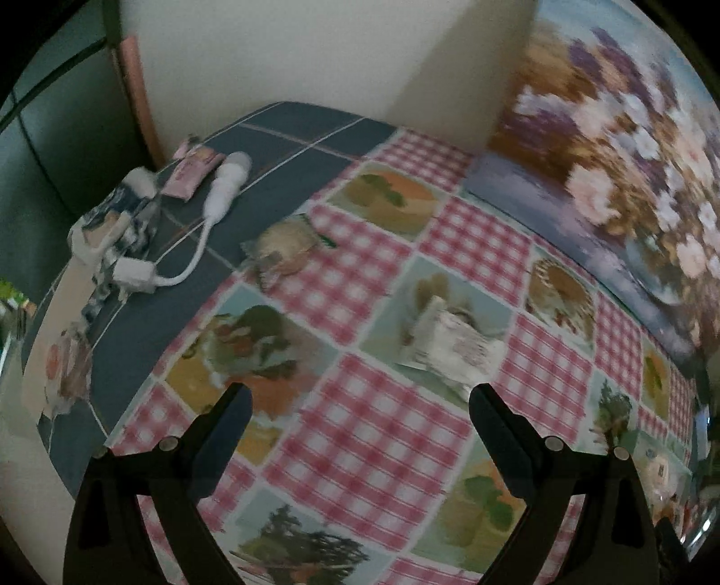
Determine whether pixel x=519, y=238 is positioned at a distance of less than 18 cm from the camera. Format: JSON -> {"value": false}
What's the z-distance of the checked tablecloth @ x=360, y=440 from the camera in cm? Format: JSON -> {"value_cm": 18.9}
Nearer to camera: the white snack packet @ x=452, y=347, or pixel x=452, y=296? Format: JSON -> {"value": "white snack packet @ x=452, y=347"}
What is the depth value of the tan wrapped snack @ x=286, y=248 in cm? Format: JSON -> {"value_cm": 24.0}
